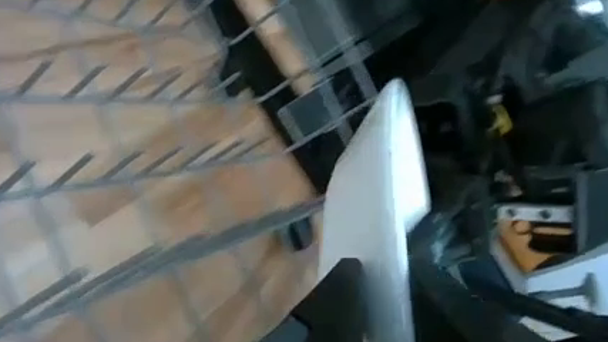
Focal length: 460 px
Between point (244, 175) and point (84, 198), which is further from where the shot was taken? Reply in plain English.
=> I think point (244, 175).
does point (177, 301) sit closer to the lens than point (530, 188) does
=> no
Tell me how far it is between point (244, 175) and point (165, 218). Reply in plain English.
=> The distance is about 120 millimetres.
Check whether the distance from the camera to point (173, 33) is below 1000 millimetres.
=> yes
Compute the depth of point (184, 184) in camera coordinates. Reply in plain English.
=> I'd say 418 millimetres.
